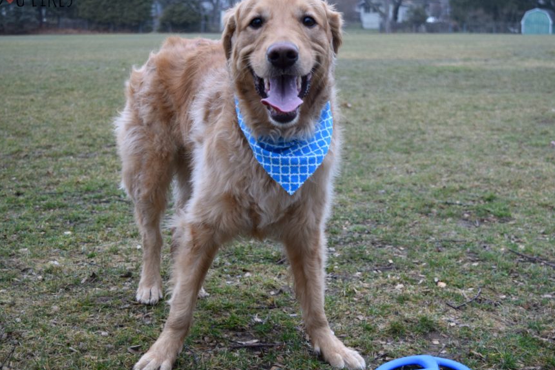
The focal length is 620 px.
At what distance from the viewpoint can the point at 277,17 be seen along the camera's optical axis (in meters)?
3.36

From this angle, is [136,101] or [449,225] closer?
[136,101]

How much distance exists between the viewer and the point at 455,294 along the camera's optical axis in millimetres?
4337

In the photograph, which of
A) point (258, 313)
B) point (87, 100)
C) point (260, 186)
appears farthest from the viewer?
point (87, 100)

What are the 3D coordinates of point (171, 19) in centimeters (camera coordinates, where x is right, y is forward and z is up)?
(-905, 5315, 1414)

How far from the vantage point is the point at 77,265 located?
476 cm

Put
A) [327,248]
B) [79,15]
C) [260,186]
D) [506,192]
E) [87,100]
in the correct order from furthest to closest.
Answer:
1. [79,15]
2. [87,100]
3. [506,192]
4. [327,248]
5. [260,186]

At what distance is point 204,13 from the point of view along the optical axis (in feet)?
190

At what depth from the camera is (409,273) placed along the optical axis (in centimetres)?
470

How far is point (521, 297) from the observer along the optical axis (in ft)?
14.0

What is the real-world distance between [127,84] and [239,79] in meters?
1.67

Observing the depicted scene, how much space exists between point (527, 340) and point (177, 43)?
3.22m

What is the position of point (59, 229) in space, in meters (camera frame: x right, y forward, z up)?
(-1.93, 5.49, -0.40)

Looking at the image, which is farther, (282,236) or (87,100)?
(87,100)

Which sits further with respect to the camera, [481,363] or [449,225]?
[449,225]

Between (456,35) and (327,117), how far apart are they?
1897 inches

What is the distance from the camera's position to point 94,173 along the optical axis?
287 inches

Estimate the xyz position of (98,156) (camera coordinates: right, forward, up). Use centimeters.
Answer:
(-233, 807, 37)

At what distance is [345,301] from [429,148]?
4888 mm

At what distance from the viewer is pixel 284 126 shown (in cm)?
340

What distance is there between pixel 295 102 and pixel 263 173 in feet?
1.42

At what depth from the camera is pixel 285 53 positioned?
10.4 ft

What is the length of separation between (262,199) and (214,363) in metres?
0.98
